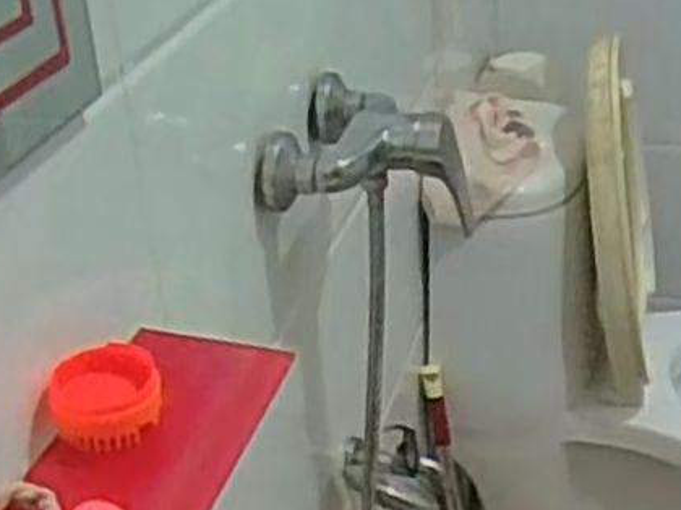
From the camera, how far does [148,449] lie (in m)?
0.608

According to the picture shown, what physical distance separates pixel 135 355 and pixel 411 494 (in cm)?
55.3

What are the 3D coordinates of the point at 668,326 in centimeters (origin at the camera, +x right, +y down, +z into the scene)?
(48.0, 10.5, 173.3)

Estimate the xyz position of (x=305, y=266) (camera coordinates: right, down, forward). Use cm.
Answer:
(-3.4, 1.1, 113.1)

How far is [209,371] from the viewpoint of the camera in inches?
25.98

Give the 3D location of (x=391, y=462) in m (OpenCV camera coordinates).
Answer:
(0.053, 0.217, 1.221)

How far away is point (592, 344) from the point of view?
62.35 inches

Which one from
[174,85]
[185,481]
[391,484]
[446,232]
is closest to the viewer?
[185,481]

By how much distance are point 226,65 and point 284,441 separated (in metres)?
0.405

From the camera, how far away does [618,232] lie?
1488 millimetres

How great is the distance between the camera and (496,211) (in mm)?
1464

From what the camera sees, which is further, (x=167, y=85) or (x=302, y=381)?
(x=302, y=381)

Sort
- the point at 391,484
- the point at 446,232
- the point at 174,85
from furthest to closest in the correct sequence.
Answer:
1. the point at 446,232
2. the point at 391,484
3. the point at 174,85

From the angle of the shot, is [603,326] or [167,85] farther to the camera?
[603,326]

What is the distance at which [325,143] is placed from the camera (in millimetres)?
1061

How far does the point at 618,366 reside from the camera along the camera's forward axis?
1.604 metres

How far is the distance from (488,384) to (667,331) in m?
0.331

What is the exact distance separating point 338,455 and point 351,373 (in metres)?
0.094

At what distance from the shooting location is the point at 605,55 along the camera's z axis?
1.416 m

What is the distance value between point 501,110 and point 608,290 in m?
0.277

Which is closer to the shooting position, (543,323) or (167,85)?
(167,85)

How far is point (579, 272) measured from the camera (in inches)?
60.47

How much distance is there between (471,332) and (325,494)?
0.401 meters
